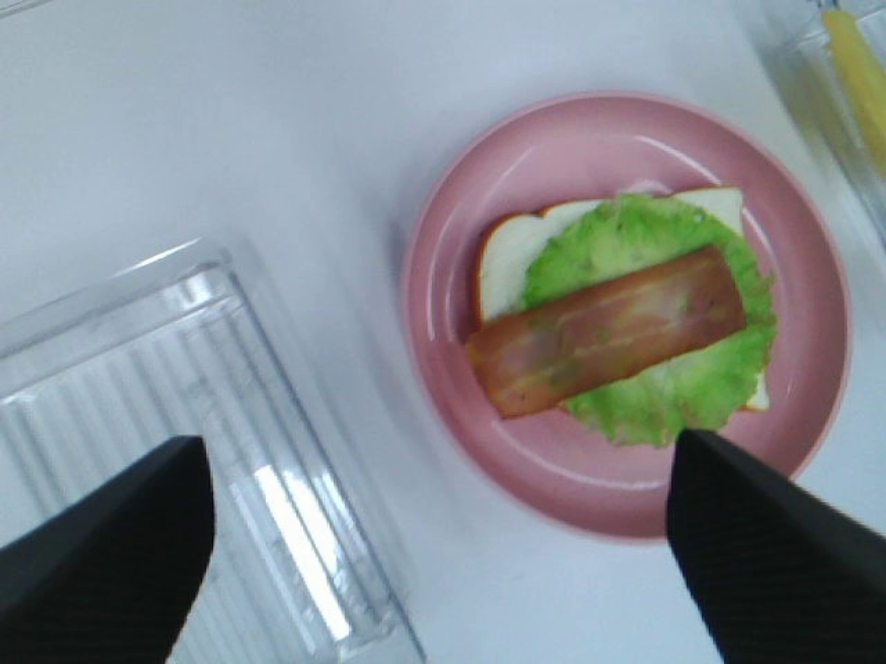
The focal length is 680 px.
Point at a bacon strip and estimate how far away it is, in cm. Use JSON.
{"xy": [598, 335], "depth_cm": 29.8}
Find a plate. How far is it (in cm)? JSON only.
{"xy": [595, 144], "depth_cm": 33.9}
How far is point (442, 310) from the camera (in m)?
0.325
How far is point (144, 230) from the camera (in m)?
0.323
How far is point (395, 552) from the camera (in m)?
0.317
